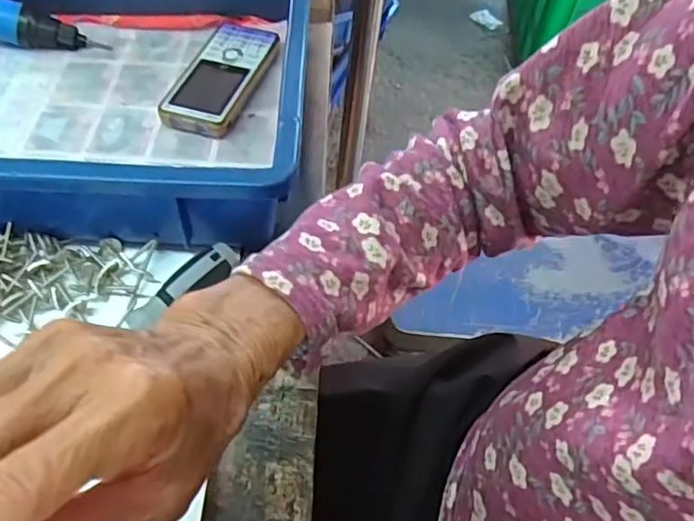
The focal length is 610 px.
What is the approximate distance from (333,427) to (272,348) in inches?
8.97

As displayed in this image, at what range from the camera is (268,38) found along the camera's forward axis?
52.2 cm

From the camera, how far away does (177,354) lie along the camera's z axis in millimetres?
196

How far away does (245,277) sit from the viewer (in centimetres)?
25.8

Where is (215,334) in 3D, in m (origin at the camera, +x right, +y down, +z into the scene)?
(-0.050, 0.028, 0.226)

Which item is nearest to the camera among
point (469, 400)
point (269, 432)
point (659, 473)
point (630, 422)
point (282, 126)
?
point (659, 473)

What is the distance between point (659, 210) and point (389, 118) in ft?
4.692

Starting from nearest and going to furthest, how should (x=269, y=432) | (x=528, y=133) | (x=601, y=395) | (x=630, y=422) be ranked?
(x=630, y=422) → (x=601, y=395) → (x=528, y=133) → (x=269, y=432)

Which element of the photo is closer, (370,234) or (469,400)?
(370,234)

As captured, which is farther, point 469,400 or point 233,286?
point 469,400

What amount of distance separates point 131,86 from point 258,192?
24.0 cm

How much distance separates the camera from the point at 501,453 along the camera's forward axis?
0.288m

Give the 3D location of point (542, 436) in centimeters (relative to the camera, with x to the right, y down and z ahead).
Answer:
(8.1, 7.4, 25.9)

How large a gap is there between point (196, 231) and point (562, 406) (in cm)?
24.5

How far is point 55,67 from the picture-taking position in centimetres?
51.4

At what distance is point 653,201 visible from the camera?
0.263 meters

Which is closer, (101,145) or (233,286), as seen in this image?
(233,286)

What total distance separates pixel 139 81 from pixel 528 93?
0.353 metres

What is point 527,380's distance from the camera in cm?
32.0

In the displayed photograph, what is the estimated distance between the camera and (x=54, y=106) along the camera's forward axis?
48.5 centimetres

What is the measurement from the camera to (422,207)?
298 millimetres

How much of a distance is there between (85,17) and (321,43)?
0.218 m

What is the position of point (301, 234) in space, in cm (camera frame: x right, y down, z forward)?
(-2.1, -1.1, 27.7)
